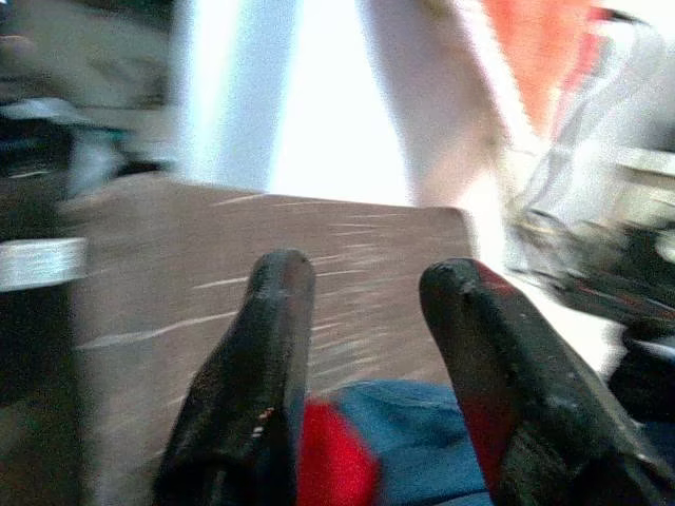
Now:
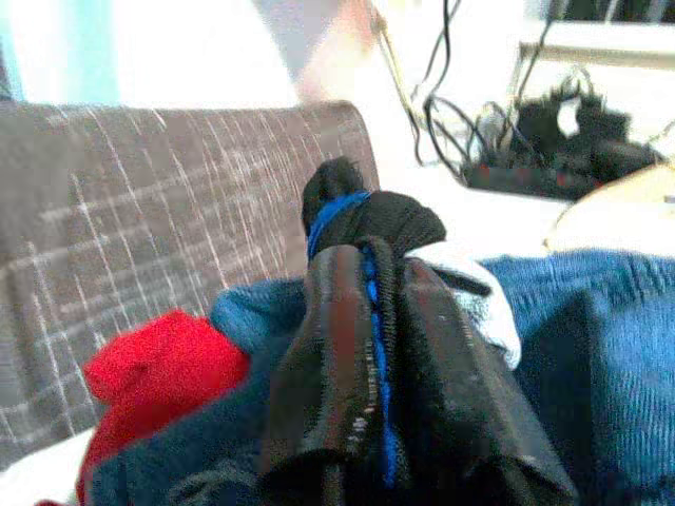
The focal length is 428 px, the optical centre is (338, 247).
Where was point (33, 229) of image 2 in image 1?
[198, 294]
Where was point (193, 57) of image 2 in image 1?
[335, 159]
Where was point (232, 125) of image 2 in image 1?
[361, 222]
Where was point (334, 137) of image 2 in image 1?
[444, 240]
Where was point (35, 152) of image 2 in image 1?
[213, 230]
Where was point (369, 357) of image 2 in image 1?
on the gripper
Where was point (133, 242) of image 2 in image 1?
hidden
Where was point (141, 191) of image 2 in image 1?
hidden
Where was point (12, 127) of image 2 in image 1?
[200, 207]
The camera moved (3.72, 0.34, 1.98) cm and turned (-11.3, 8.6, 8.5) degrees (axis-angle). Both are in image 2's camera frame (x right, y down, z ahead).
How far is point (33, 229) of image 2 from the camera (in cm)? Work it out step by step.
In image 1: (198, 294)
Lens distortion: small
With the camera's turn undone = (198, 294) rotated by (11.3, -8.6, -8.5) degrees = (127, 236)
Disparity in x = 127 − 33 = 94 px
Pixels from centre = 127 − 338 = -211 px
Depth = (focal length × move right − pixels from centre × move ahead) ÷ disparity = (428 × 3.72 − (-211) × 1.98) ÷ 94 = (1592.16 − (-417.78)) ÷ 94 = 2009.94 ÷ 94 = 21.4 cm
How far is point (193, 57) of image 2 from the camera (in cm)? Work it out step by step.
In image 1: (335, 159)
Lens distortion: small
With the camera's turn undone = (335, 159) rotated by (11.3, -8.6, -8.5) degrees = (247, 71)
Disparity in x = 247 − 193 = 54 px
Pixels from centre = 247 − 338 = -91 px
Depth = (focal length × move right − pixels from centre × move ahead) ÷ disparity = (428 × 3.72 − (-91) × 1.98) ÷ 54 = (1592.16 − (-180.18)) ÷ 54 = 1772.34 ÷ 54 = 32.8 cm
